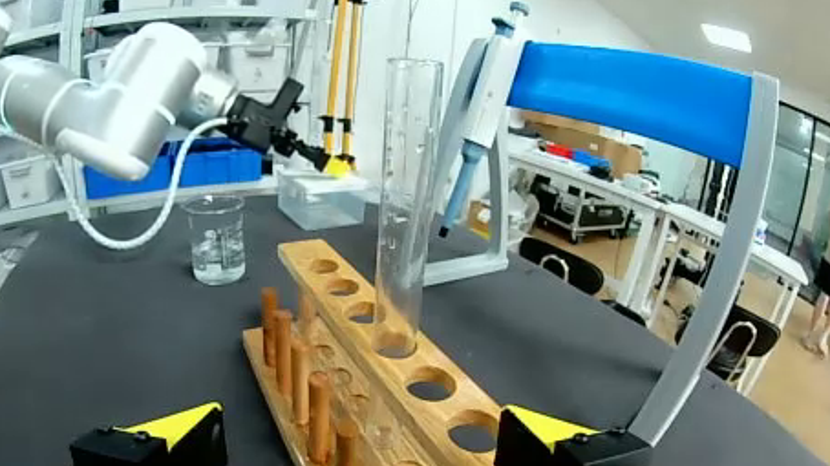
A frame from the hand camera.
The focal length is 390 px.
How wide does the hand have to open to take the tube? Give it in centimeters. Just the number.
2.0
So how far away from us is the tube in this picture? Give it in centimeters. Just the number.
11.7
